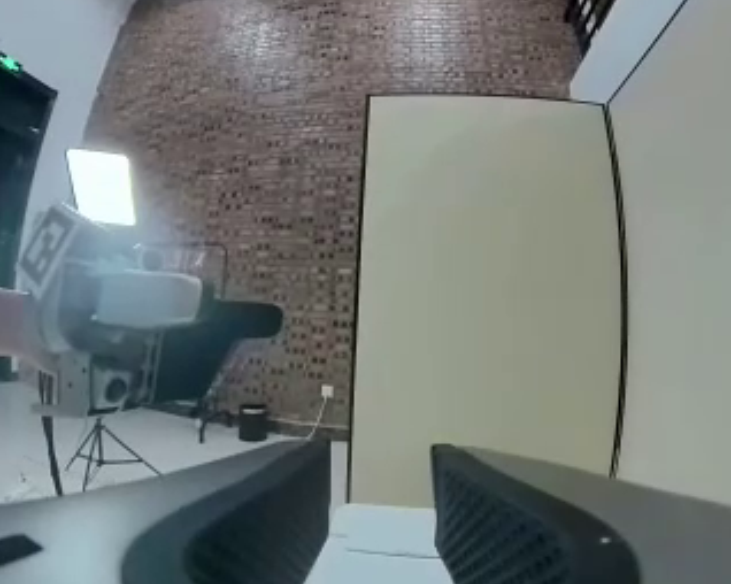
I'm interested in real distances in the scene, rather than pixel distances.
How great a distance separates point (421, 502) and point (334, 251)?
6.647 feet

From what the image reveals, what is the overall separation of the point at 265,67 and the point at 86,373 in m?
3.71

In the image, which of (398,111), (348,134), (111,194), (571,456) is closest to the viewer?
(571,456)

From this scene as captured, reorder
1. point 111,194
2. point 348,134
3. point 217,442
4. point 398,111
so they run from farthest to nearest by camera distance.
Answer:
point 348,134 → point 217,442 → point 111,194 → point 398,111

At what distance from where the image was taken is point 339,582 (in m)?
0.55

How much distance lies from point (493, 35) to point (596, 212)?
2.73 m

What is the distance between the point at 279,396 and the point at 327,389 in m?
0.41

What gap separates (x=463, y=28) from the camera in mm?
2706

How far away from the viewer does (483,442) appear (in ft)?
3.27

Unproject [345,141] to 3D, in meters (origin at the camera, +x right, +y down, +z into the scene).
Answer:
(-0.172, -1.274, 2.796)

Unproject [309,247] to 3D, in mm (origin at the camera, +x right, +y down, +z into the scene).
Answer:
(-455, -359, 2770)

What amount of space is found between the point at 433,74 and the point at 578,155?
2245 mm

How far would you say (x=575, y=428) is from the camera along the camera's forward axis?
955 mm

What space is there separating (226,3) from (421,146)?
4.04 metres

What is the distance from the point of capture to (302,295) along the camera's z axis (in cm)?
274.6

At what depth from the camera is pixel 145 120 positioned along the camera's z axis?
3.23 m

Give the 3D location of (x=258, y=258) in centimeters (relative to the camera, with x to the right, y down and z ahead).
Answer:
(-89.2, -27.4, 283.8)

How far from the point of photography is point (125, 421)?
2470 millimetres

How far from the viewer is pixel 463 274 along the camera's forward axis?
1.05 meters

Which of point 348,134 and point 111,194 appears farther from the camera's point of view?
point 348,134

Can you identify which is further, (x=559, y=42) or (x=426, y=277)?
(x=559, y=42)

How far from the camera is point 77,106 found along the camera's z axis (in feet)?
10.66

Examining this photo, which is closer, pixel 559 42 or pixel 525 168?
pixel 525 168
